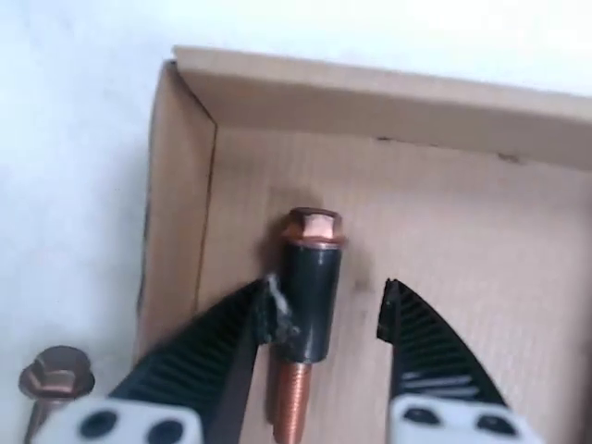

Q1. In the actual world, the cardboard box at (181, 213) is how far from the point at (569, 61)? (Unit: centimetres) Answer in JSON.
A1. {"answer_cm": 12.8}

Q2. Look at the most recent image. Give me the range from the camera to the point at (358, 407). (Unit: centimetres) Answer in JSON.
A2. {"answer_cm": 14.5}

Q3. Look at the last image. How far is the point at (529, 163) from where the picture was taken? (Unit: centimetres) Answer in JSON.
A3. {"answer_cm": 13.8}

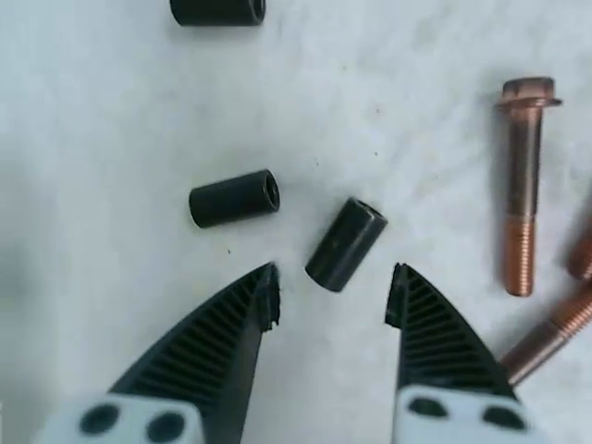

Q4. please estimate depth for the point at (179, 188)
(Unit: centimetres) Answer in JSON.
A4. {"answer_cm": 19.8}

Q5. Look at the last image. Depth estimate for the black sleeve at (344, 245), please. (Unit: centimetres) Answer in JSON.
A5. {"answer_cm": 16.7}

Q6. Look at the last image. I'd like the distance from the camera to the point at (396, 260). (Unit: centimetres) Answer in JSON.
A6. {"answer_cm": 17.6}

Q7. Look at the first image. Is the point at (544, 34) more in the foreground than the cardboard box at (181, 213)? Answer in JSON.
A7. {"answer": false}

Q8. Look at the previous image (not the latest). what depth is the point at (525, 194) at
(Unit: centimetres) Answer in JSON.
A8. {"answer_cm": 13.8}

